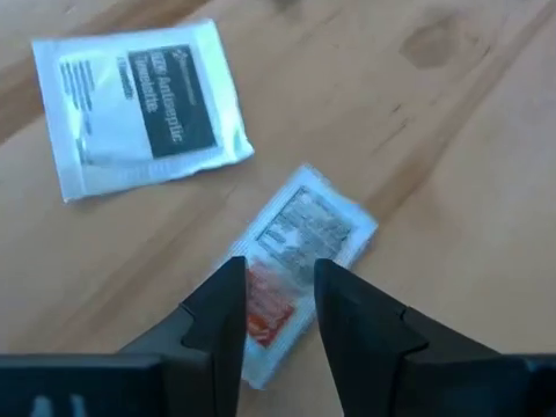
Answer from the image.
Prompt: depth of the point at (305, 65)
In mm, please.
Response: ~148 mm

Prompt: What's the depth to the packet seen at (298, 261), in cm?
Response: ~12.4 cm

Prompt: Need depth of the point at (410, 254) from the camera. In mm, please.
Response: ~141 mm

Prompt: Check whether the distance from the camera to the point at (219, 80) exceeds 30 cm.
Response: no

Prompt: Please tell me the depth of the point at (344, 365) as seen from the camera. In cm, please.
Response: ~8.3 cm

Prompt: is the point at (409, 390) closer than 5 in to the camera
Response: yes

